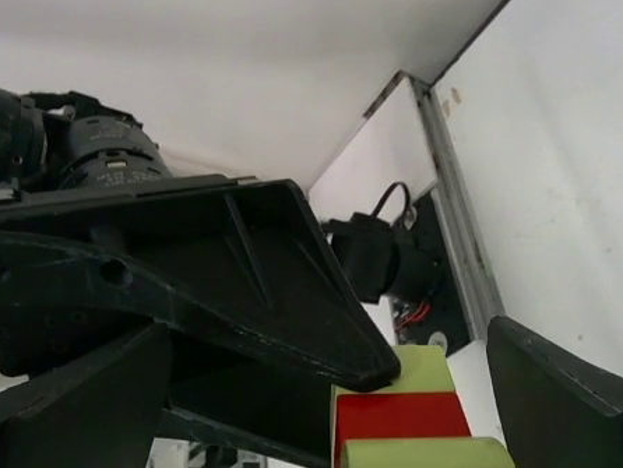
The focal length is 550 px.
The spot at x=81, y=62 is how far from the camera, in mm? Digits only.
717
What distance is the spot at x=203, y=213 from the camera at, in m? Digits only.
0.182
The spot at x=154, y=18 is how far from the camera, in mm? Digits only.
679
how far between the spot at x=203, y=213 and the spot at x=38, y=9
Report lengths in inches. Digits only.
23.7
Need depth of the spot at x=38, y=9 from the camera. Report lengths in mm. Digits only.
655
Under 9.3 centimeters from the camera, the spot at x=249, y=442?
No
